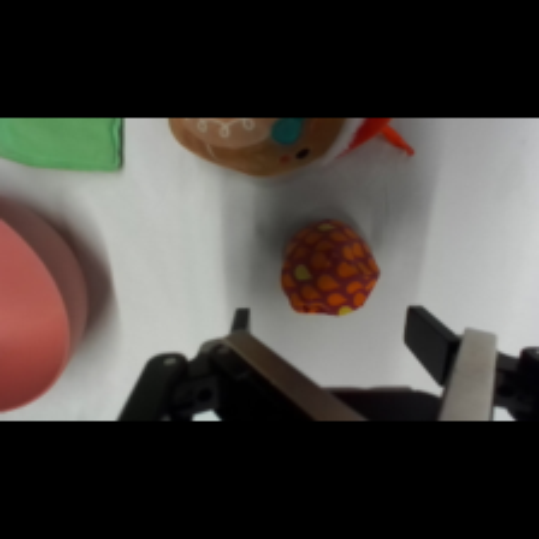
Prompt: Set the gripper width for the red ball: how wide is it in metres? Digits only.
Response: 0.061

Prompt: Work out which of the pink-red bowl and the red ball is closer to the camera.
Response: red ball

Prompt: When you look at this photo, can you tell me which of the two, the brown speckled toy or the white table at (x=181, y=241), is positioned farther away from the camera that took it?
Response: white table

